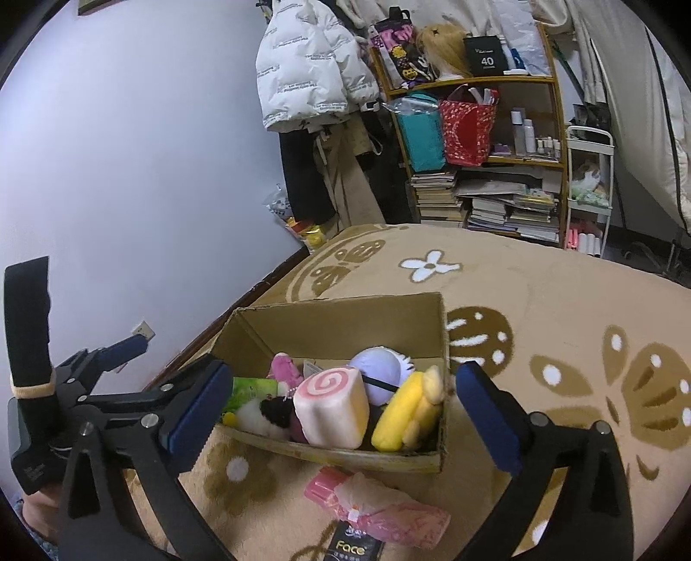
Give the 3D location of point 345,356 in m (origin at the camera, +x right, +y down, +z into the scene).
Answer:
(0.001, 0.089, 0.333)

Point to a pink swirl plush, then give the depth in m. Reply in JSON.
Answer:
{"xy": [332, 405], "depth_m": 0.179}

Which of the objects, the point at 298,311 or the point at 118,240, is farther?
the point at 118,240

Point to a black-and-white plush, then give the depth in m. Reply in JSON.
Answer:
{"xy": [259, 413], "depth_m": 0.223}

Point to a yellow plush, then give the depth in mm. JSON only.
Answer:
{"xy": [406, 413], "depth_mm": 175}

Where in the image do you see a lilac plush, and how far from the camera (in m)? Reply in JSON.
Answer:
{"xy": [381, 372], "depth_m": 0.251}

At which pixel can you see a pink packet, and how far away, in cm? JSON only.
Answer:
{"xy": [376, 505], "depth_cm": 17.0}

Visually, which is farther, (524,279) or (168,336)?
(168,336)

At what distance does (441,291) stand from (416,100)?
850mm

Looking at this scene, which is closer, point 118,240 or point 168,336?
point 118,240

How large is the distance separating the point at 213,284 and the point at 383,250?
3.061ft

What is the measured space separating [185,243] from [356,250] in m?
0.844

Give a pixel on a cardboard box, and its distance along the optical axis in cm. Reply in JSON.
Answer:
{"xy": [328, 319], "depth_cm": 28.5}

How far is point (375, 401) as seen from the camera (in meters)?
0.242

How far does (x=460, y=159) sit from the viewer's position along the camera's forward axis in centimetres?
84.3

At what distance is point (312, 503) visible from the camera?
0.206m

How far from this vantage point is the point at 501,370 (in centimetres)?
25.5

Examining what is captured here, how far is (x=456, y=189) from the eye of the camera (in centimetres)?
100.6

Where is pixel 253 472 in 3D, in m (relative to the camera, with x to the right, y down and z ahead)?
(-0.108, 0.221, 0.247)

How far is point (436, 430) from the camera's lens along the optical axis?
179 mm

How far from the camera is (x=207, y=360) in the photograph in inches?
5.69

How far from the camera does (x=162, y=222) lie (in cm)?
90.8

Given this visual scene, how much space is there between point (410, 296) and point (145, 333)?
1.194 meters
